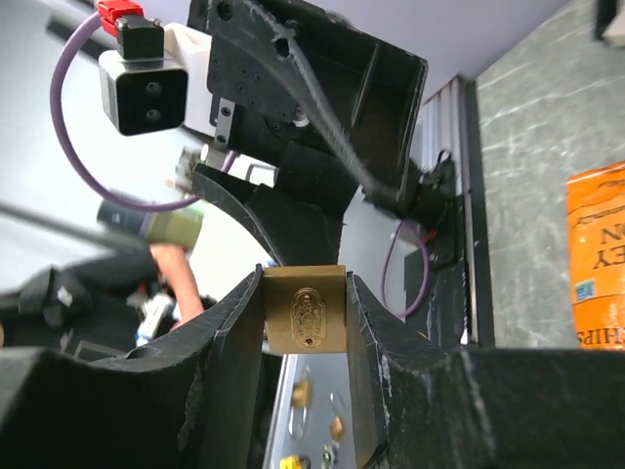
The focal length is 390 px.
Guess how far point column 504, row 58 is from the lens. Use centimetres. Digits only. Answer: 64.3
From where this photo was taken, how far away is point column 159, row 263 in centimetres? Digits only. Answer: 112.3
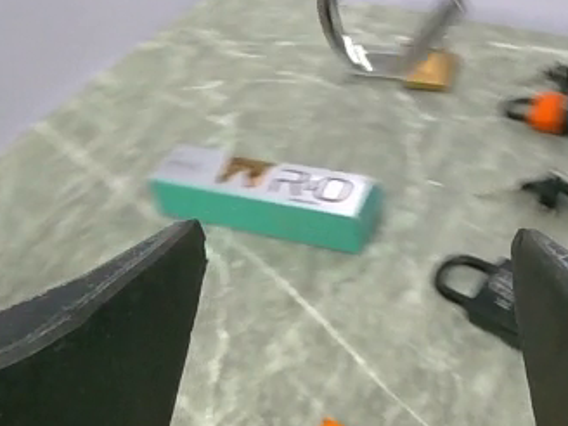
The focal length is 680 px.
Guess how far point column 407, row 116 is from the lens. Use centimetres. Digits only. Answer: 63.6
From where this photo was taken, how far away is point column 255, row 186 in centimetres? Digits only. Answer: 54.6
